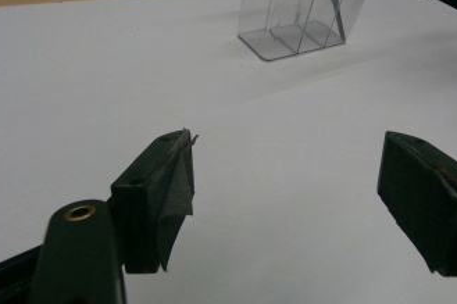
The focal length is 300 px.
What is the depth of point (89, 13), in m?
0.322
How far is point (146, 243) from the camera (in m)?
0.069
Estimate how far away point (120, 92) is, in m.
0.246
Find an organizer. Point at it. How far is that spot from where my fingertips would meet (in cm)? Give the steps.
Where the fingertips would meet: pixel (282, 157), depth ~ 11.4 cm
Organizer: pixel (299, 13), depth ~ 28.7 cm
Ahead = object depth - fingertip depth = 28.7 - 11.4 = 17.3 cm
Right of the fingertips ~ 3.1 cm
Down from the fingertips ~ -12.7 cm
Straight-line distance = sqrt(ahead**2 + right**2 + down**2) = sqrt(17.3**2 + 3.1**2 + (-12.7)**2) = 21.7 cm
